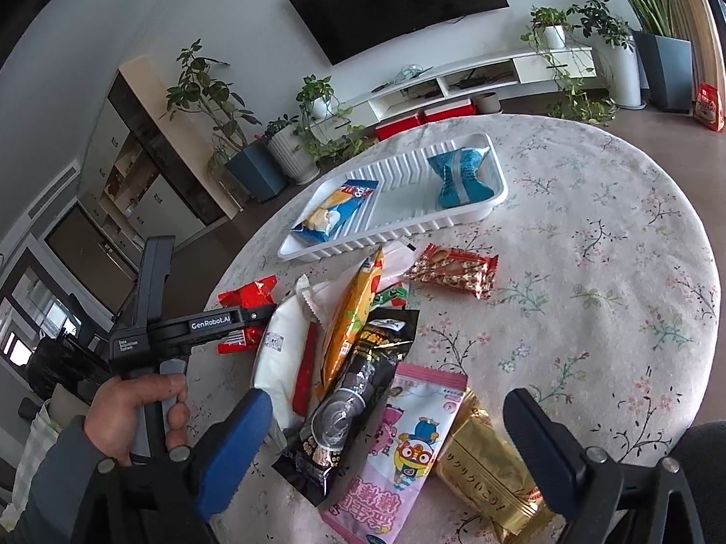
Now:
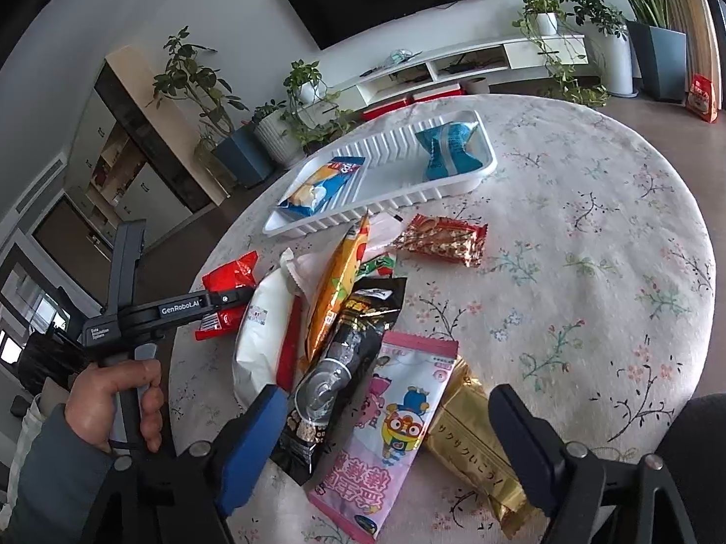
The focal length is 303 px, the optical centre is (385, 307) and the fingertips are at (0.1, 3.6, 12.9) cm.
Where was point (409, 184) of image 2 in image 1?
[421, 212]
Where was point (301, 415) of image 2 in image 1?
[317, 441]
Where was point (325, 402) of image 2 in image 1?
[340, 429]
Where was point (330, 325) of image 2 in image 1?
[345, 355]
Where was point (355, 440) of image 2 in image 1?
[368, 466]
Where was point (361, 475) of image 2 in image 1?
[374, 498]
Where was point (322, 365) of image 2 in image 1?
[338, 394]
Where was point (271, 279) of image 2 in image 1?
[287, 305]
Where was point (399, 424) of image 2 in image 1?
[410, 452]
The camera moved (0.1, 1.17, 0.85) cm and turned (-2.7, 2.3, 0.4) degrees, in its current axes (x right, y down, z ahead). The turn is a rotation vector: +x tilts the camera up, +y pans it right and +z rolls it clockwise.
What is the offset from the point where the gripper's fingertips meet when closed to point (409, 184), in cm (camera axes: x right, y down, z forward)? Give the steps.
In image 1: (421, 212)
Lens distortion: too large to triangulate
Estimated depth ≈ 32.2 cm
Right of the camera ≈ 2.6 cm
Down from the camera ≈ -13.9 cm
From the fingertips = (right, down, depth) - fingertips = (2.6, -13.9, 32.2) - (0.1, 3.6, 12.9) = (2.5, -17.5, 19.3) cm
Between the fingers? no
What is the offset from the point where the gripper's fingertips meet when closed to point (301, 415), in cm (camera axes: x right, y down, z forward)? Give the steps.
In image 1: (317, 441)
Lens distortion: too large to triangulate
Estimated depth ≈ 16.4 cm
Right of the camera ≈ -4.9 cm
Down from the camera ≈ 6.3 cm
From the fingertips = (right, down, depth) - fingertips = (-4.9, 6.3, 16.4) - (0.1, 3.6, 12.9) = (-5.0, 2.7, 3.5) cm
Between the fingers? no
